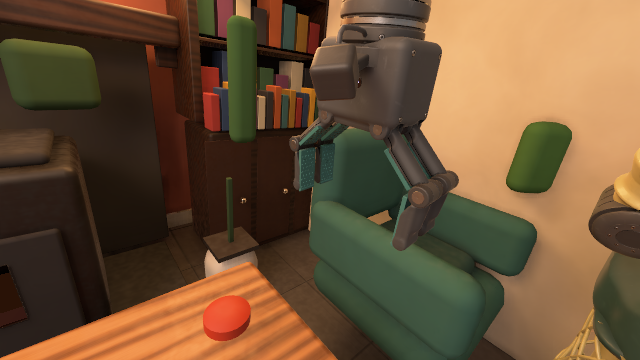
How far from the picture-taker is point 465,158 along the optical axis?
1.534m

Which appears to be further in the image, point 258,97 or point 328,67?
point 258,97

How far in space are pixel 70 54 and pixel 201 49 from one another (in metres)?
0.817

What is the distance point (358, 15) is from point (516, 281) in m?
1.769

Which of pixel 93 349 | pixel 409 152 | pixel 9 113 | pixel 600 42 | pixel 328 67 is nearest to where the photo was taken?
pixel 328 67

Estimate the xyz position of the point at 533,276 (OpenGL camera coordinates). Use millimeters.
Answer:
(1113, -503, -1378)

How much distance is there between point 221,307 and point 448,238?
135.4 centimetres

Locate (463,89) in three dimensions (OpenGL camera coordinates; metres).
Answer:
(0.805, 0.507, -1.482)

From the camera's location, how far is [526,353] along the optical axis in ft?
4.794

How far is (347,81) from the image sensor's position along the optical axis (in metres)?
0.144

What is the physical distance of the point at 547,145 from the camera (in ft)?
3.882

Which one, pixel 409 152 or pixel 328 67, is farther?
pixel 409 152

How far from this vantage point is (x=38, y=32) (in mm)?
1388

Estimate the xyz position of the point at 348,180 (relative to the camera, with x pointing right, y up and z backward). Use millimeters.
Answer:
(138, -2, -1281)

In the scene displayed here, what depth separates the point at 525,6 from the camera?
122.9cm

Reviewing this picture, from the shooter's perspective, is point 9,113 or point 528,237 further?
point 9,113

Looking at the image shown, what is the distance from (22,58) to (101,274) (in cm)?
98.5

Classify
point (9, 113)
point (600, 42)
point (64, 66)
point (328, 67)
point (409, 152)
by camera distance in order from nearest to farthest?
point (328, 67), point (409, 152), point (600, 42), point (64, 66), point (9, 113)

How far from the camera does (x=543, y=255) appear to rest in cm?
133.2

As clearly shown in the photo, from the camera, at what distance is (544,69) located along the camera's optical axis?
3.986 ft

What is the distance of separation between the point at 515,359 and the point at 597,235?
1.420 metres

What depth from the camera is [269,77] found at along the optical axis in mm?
1964

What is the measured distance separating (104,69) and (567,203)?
2.606 meters
